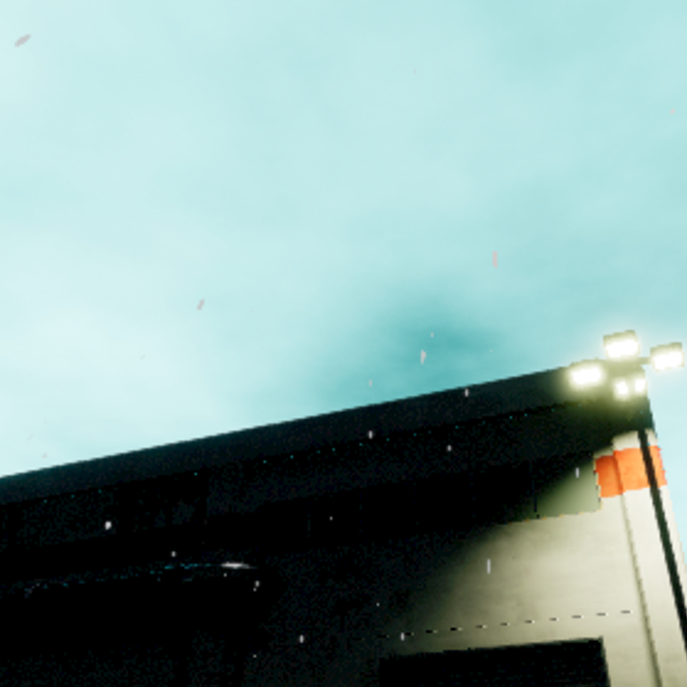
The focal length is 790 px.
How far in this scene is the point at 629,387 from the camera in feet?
56.4

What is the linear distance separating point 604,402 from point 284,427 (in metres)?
8.76

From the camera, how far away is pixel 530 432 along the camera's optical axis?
19.6 metres

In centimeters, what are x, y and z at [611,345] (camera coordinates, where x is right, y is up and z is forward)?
(583, -21, 1677)

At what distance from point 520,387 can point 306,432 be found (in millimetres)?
6055

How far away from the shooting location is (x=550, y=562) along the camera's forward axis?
17843mm

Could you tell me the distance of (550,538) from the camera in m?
18.1

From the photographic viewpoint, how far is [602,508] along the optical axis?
18.0 metres

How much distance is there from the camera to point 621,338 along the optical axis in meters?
16.6

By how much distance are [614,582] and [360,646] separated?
600cm

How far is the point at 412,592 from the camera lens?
18.8m

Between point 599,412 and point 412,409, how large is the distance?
481 centimetres

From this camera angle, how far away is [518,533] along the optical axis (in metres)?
18.5

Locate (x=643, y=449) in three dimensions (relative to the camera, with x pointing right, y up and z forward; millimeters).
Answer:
(6352, -2378, 16382)

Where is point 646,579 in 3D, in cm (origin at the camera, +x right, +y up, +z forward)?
(648, -518, 1666)

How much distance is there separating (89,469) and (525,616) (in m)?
13.9

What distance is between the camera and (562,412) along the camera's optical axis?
19.6 m
